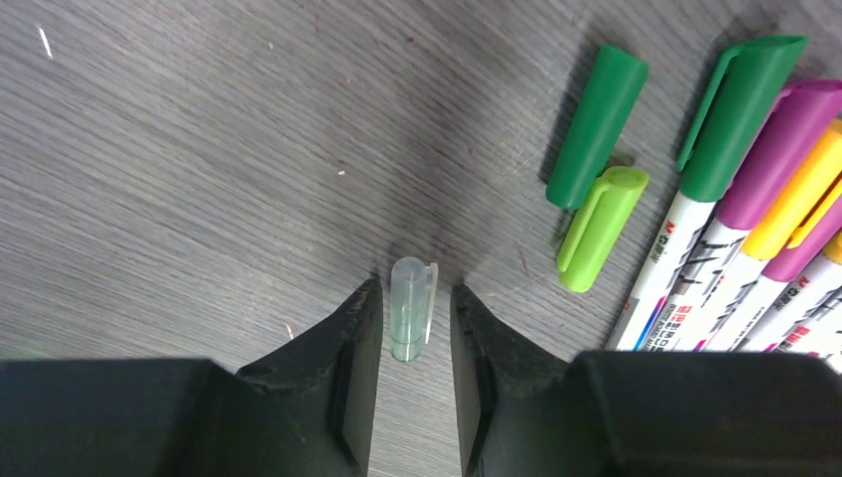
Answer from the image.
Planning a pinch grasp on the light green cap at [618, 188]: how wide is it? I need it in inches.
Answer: 0.5 inches.
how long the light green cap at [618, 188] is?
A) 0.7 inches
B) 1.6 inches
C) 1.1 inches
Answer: B)
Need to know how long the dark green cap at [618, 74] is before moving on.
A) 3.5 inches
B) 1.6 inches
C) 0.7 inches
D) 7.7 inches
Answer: B)
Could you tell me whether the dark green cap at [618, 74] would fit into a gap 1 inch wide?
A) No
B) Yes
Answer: B)
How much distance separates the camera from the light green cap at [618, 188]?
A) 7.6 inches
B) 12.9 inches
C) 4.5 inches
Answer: C)
